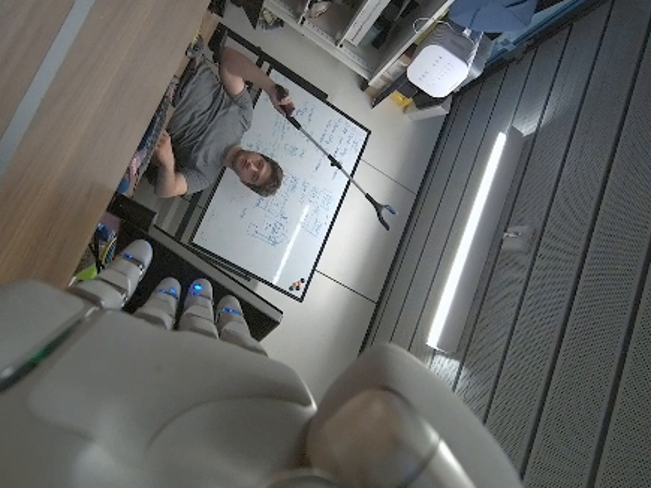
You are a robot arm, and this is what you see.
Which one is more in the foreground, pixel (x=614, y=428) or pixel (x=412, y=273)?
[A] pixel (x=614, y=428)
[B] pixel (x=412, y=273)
A
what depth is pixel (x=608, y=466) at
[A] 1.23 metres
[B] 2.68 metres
A
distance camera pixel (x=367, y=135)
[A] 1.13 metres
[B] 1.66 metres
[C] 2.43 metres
C
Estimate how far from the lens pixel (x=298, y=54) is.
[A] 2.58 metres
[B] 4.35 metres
A
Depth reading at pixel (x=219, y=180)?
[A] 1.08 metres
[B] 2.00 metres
B
